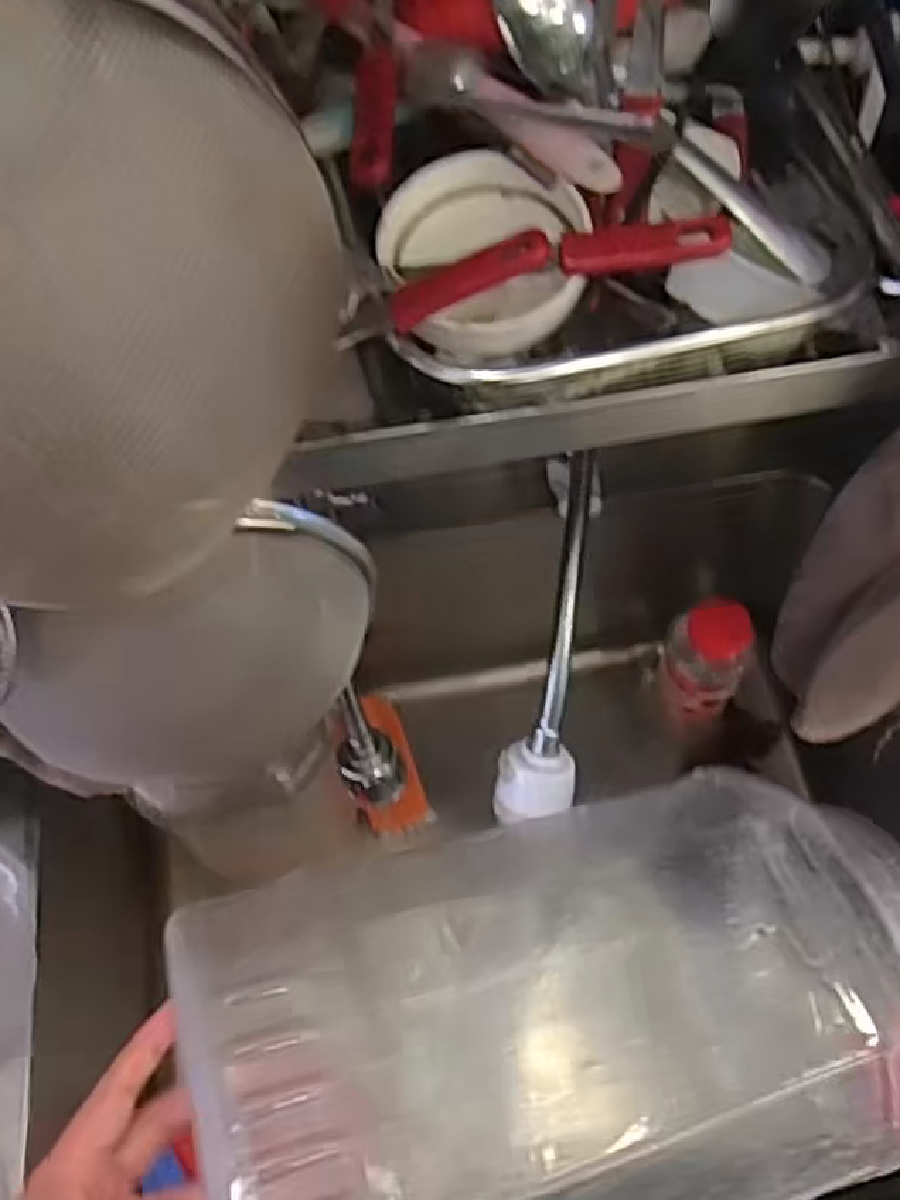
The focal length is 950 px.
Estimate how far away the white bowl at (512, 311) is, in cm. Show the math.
Opposite edges: (376, 229), (591, 229)
True size ≈ 9.0 cm
Size in the image = 591 − 376 = 215 px
Distance = focal length × true size / size in the image = 950 × 9.0 / 215 = 39.8 cm
